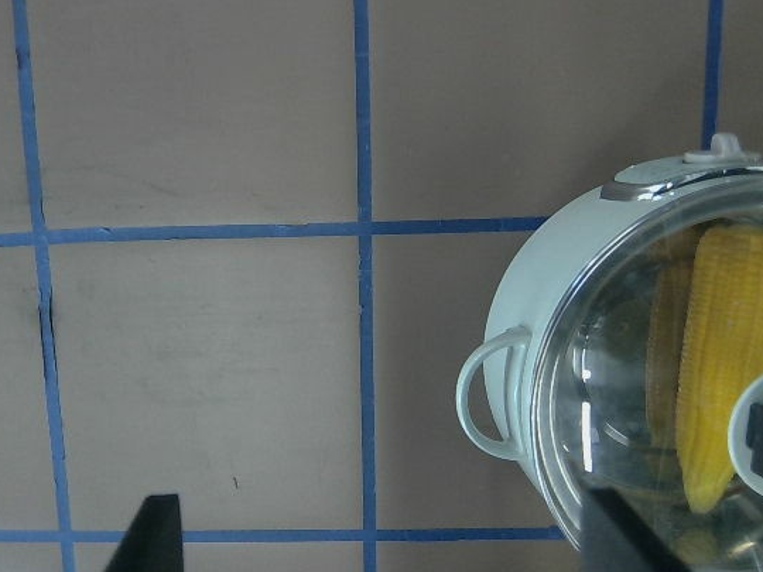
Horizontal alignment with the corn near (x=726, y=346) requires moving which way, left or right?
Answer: Right
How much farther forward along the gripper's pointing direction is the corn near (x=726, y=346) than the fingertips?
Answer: About 221mm
